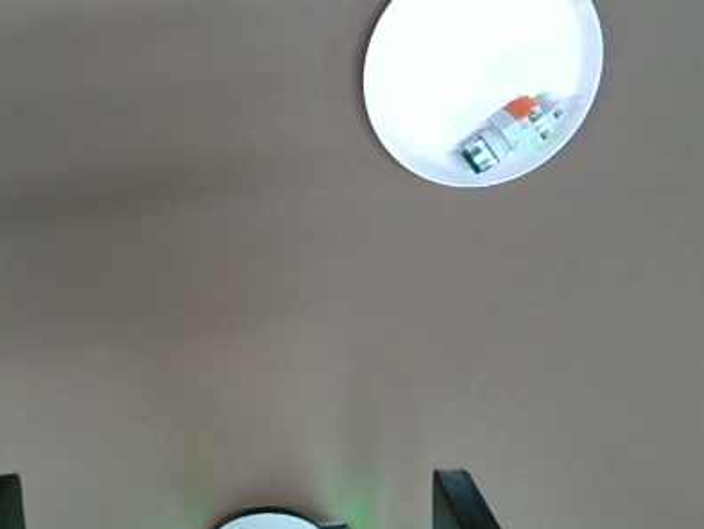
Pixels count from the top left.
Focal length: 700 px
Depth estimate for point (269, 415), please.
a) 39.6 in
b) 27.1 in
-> b
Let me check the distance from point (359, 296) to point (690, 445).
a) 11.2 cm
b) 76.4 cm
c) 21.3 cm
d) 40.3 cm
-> d
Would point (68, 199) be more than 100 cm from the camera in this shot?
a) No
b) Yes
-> a
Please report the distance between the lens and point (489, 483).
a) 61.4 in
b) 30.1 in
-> b
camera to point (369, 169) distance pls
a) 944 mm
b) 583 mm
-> b
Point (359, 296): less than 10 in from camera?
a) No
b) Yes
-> a
